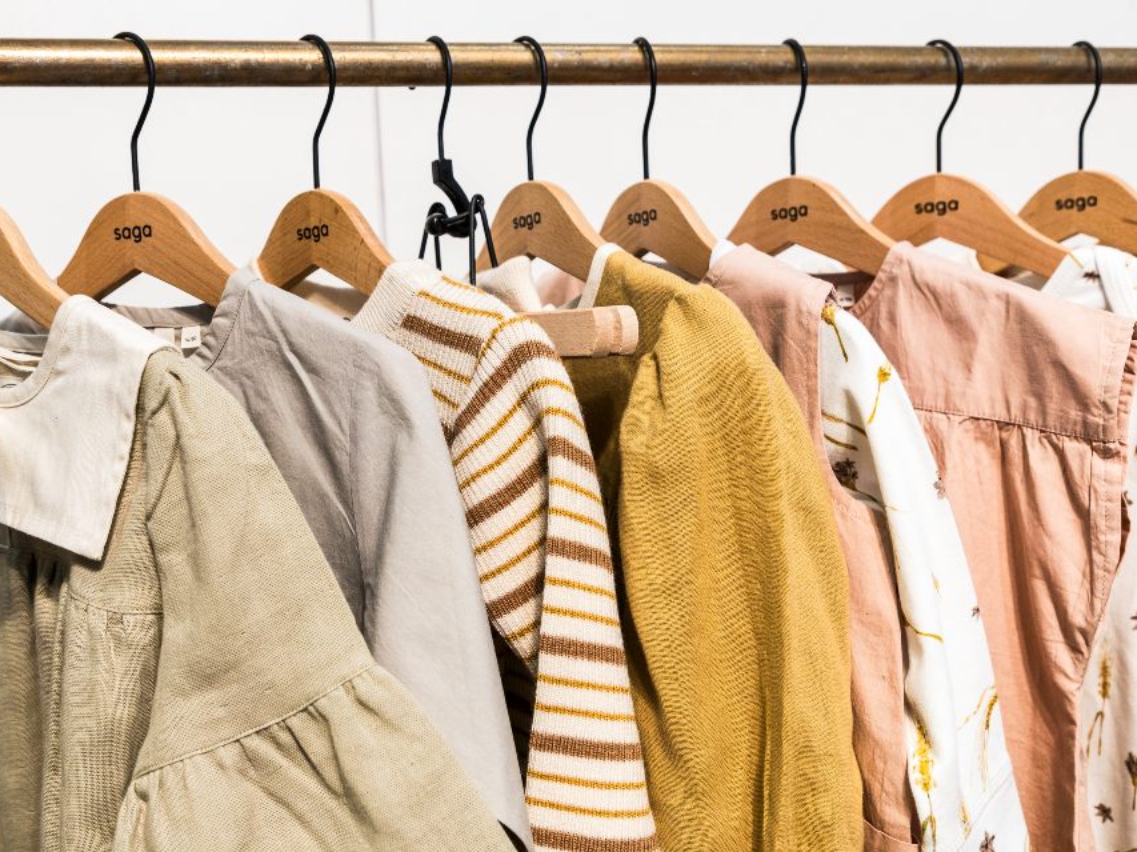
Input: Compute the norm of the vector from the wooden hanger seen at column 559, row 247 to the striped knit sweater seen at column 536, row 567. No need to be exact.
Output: ~275 millimetres
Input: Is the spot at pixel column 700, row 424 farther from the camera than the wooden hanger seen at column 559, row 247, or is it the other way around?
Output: the wooden hanger seen at column 559, row 247
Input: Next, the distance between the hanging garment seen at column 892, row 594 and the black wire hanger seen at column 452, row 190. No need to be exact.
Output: ~385 millimetres
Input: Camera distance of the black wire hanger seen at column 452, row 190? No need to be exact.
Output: ~1188 millimetres
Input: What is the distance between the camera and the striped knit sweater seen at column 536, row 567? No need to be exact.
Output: ~1032 millimetres
